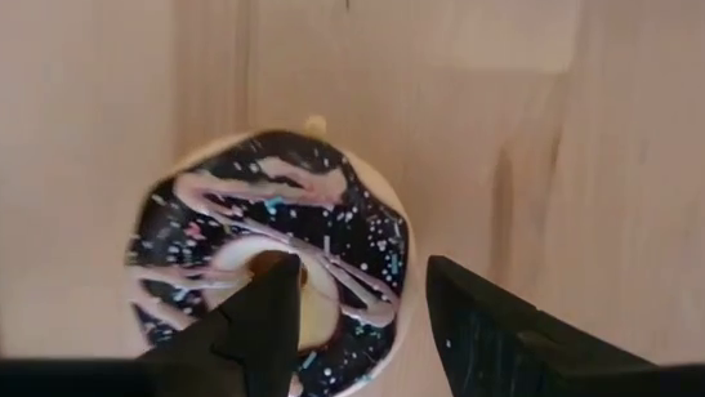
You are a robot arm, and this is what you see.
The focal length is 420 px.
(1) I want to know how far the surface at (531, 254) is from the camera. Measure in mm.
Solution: The surface at (531, 254) sits about 142 millimetres away.
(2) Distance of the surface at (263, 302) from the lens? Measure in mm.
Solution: Around 74 millimetres.
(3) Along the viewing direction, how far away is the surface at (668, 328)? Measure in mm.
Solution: Estimated at 150 millimetres.
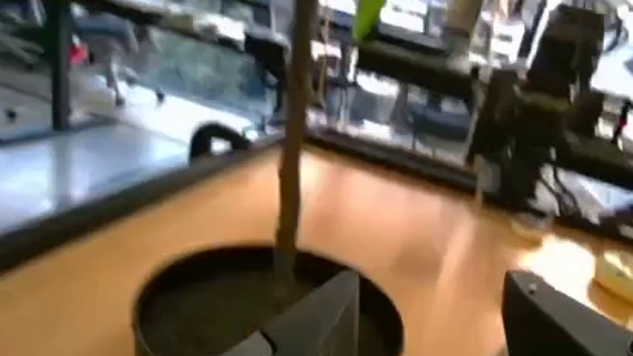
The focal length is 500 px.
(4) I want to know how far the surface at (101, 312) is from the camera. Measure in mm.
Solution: The surface at (101, 312) sits about 355 millimetres away.
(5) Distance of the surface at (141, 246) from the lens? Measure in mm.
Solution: Around 444 millimetres.
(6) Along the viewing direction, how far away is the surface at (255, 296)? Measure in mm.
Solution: Estimated at 266 millimetres.
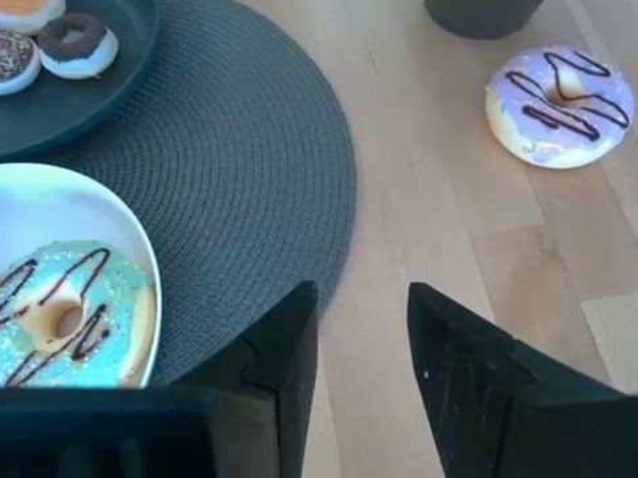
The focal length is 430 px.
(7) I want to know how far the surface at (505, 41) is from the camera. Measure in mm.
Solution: The surface at (505, 41) sits about 308 millimetres away.
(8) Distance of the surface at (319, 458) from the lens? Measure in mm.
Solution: Around 206 millimetres.
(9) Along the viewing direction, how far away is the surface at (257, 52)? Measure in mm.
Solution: Estimated at 312 millimetres.
